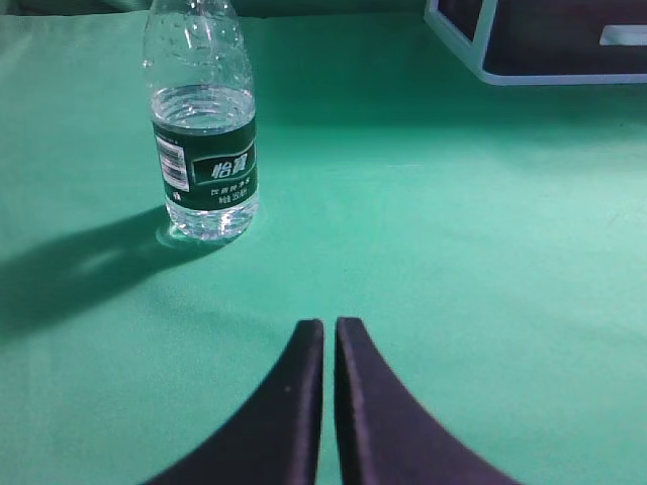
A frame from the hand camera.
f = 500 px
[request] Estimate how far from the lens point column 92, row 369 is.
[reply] Close to 0.253 metres.
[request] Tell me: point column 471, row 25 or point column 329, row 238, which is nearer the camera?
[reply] Point column 329, row 238, it seems.
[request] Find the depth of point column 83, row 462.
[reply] Maybe 0.218 metres.
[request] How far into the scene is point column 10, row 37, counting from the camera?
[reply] Roughly 0.569 metres.
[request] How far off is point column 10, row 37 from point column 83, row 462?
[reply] Straight line: 0.535 metres.
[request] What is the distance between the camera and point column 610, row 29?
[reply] 0.527 metres.
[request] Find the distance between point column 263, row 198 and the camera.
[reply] Around 0.368 metres.
